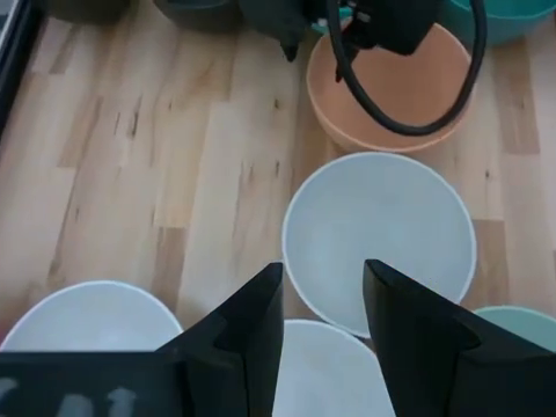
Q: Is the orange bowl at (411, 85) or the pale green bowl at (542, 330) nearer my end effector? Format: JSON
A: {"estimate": "pale green bowl"}
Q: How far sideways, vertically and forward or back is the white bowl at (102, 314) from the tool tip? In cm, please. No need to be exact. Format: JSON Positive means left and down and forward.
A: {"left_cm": 16, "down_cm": 13, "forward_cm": 16}
